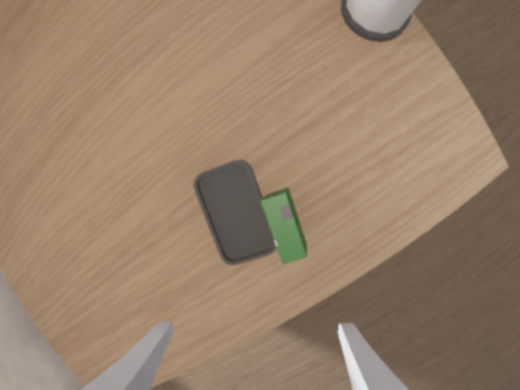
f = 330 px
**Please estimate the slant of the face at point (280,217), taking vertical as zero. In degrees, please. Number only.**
90

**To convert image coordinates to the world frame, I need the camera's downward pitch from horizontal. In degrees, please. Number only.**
79

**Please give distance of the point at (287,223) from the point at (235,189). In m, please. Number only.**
0.09

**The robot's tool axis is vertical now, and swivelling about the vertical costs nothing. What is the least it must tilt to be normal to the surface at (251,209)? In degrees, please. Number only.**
0

